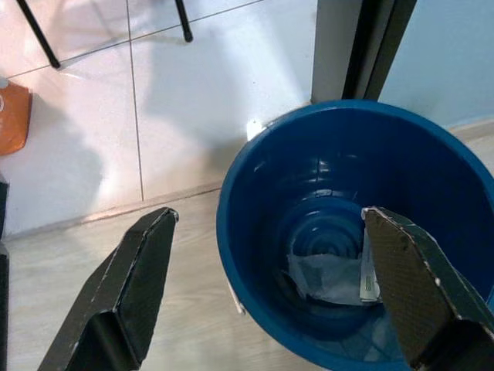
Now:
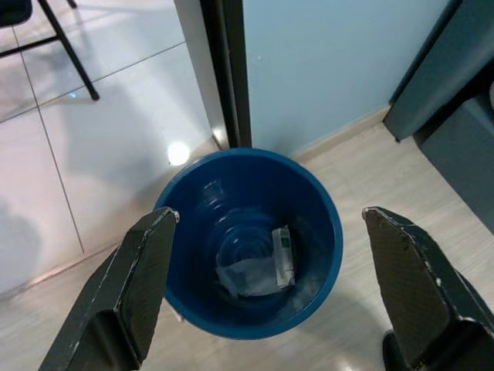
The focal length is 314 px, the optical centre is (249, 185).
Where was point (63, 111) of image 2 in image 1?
[153, 49]
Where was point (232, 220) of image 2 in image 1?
[316, 204]
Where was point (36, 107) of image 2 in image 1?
[128, 41]
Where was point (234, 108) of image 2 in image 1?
[372, 43]
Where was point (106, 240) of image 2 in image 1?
[168, 193]
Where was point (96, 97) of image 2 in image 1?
[190, 39]
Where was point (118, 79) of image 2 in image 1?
[217, 22]
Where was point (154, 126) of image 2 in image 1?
[245, 79]
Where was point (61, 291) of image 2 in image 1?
[112, 236]
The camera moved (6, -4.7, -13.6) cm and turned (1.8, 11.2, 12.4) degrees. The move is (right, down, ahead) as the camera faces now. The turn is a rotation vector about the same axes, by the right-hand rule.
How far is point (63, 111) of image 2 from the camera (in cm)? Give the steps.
Same point in image 1: (153, 49)
Lens distortion: small
Corrected for the turn = (153, 49) rotated by (-1.8, -11.2, -12.4) degrees = (54, 81)
Shift in y = 81 - 111 = -30 px
Pixels from centre = 81 - 185 = -104 px
Depth = (focal length × move down - pixels from centre × move ahead) / shift = (314 × (-4.7) - (-104) × (-13.6)) / (-30) = (-1475.8 - 1414.4) / (-30) = -2890.2 / (-30) = 96.3 cm
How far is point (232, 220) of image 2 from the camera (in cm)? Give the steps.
Same point in image 1: (316, 204)
Lens distortion: small
Corrected for the turn = (316, 204) rotated by (-1.8, -11.2, -12.4) degrees = (258, 205)
Shift in x = 258 - 232 = 26 px
Pixels from centre = 258 - 249 = 9 px
Depth = (focal length × move right - pixels from centre × move ahead) / shift = (314 × 6 - 9 × (-13.6)) / 26 = (1884 - (-122.4)) / 26 = 2006.4 / 26 = 77.2 cm
